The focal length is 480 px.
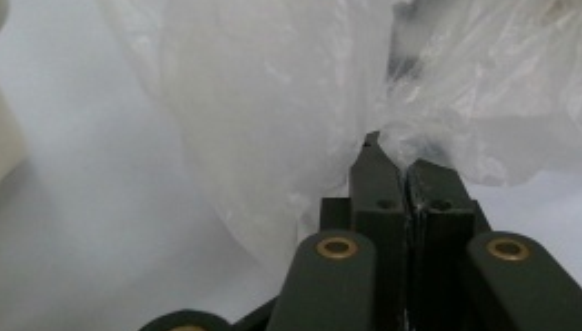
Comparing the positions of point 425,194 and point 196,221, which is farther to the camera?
point 196,221

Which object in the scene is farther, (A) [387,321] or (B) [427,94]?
(B) [427,94]

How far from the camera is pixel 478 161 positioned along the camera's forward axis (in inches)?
4.18

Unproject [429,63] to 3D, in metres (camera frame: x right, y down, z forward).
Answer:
(0.035, -0.026, 0.118)

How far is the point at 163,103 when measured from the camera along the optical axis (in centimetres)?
11.3

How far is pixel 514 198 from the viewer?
4.24 inches

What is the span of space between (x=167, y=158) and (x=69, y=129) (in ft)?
0.097

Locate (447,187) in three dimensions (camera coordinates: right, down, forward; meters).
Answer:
(0.028, 0.004, 0.083)

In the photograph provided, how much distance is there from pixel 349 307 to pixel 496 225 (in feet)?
0.189

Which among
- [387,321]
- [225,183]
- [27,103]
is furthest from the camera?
[27,103]

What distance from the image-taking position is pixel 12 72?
13.2 cm

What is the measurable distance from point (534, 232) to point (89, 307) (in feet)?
0.337

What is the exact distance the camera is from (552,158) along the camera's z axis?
11.3 centimetres

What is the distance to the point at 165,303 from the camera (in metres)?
0.102

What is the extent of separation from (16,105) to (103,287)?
55 mm

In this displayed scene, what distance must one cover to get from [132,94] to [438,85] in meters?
0.075

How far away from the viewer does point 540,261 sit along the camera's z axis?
0.065m

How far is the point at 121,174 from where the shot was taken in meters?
0.118

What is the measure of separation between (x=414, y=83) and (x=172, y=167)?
61mm

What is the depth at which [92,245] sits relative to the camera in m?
0.109

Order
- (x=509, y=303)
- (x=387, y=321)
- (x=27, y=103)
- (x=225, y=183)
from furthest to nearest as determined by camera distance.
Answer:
(x=27, y=103) > (x=225, y=183) > (x=387, y=321) > (x=509, y=303)

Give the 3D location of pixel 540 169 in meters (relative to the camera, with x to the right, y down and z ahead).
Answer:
(0.061, 0.001, 0.112)

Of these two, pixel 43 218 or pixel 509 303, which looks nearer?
pixel 509 303
